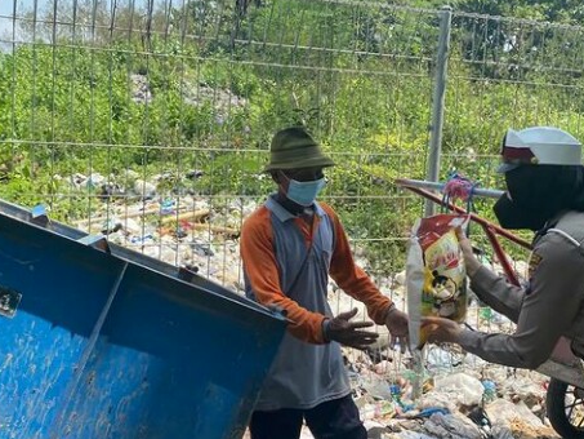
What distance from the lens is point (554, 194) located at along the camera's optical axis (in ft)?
10.5

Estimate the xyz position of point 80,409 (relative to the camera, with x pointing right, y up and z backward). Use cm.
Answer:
(-64, -58, -302)

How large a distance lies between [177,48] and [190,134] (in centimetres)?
48

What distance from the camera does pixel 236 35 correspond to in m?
5.32

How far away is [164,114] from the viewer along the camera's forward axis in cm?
525

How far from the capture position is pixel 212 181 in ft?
17.6

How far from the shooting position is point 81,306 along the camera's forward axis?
9.86 ft

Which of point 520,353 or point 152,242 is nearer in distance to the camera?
point 520,353

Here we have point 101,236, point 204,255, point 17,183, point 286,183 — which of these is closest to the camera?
point 101,236

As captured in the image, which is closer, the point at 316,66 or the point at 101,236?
the point at 101,236

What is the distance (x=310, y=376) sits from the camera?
382cm

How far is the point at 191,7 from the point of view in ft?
17.0

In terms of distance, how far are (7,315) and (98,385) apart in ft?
1.14

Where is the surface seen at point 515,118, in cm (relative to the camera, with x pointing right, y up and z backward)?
(143, 65, -637)

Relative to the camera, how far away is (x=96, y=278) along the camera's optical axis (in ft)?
9.87

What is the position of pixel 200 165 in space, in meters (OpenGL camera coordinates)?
(-0.49, 0.29, -5.34)

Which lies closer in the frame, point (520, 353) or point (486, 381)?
point (520, 353)

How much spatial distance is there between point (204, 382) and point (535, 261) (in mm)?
1126

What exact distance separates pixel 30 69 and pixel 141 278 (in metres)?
2.24

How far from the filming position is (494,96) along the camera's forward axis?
6.31m

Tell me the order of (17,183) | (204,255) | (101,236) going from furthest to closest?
(204,255) → (17,183) → (101,236)

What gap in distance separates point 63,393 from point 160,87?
252 centimetres

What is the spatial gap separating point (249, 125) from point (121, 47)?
829 mm
